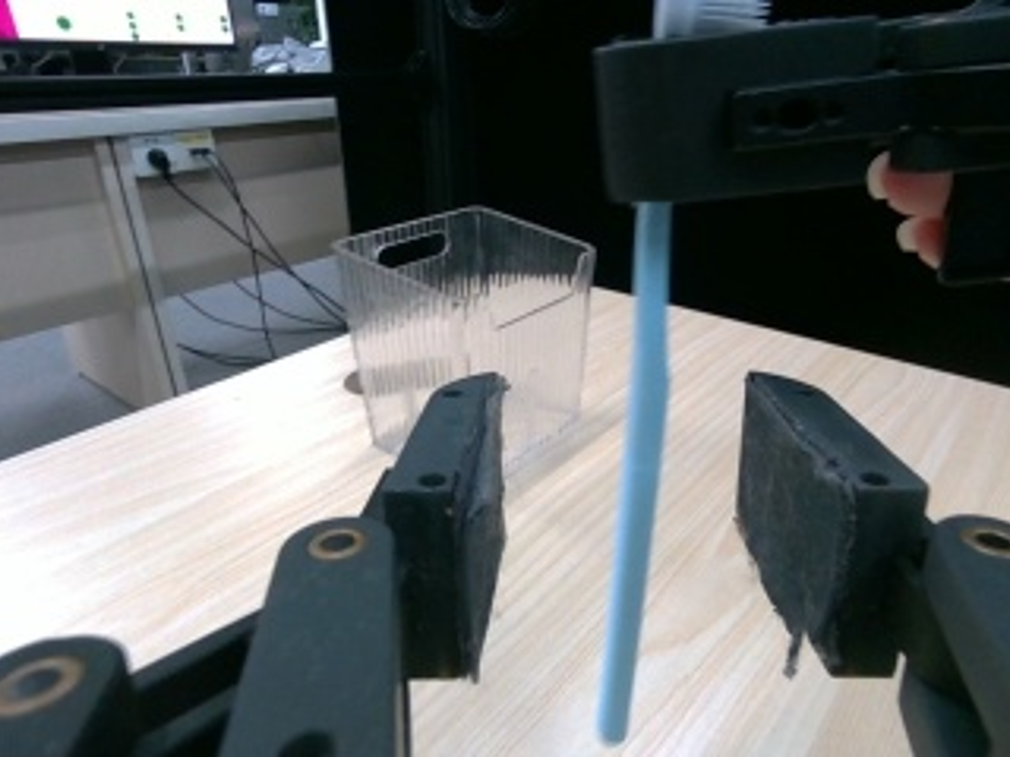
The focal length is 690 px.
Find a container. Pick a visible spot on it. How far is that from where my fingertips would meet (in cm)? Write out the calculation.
Where the fingertips would meet: at (630, 417), depth ≈ 11.2 cm
Container: at (462, 282), depth ≈ 40.4 cm
Ahead = object depth - fingertip depth = 40.4 - 11.2 = 29.2 cm
Right of the fingertips ≈ -7.1 cm
Down from the fingertips ≈ -6.2 cm
Total distance = sqrt(ahead^2 + right^2 + down^2) = sqrt(29.2^2 + (-7.1)^2 + (-6.2)^2) = 30.7 cm
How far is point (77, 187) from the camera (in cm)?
126.0
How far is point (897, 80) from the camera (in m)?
0.087
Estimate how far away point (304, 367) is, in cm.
47.0
